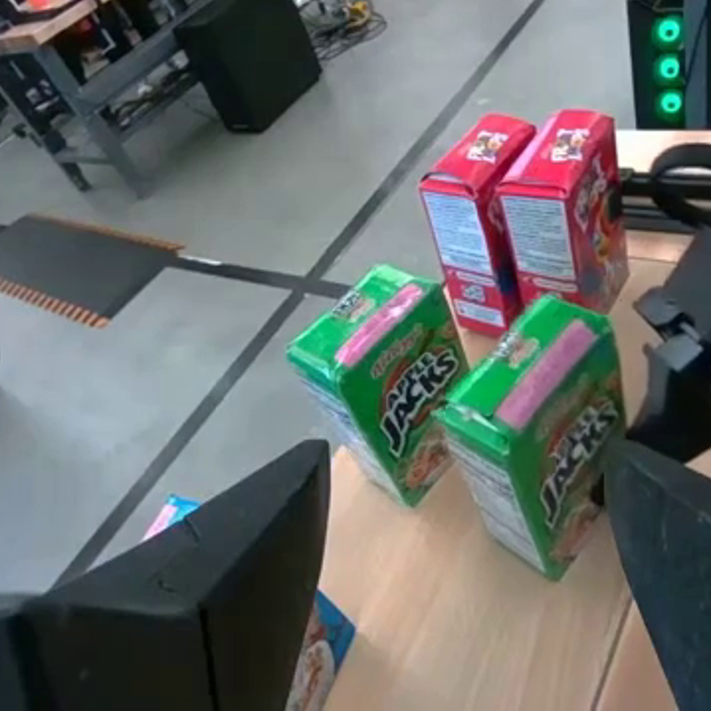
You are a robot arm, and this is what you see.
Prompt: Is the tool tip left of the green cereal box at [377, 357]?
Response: No.

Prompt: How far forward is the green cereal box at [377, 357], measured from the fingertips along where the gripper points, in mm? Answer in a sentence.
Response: Only counting the approach direction, the green cereal box at [377, 357] is forward of the fingertip plane by 186 mm.

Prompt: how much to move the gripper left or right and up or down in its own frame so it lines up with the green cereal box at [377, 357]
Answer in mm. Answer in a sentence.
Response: To line the gripper up with the green cereal box at [377, 357] in its own frame, it should move 30 mm to the left and 46 mm down.

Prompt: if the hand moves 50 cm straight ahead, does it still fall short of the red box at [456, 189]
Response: No.

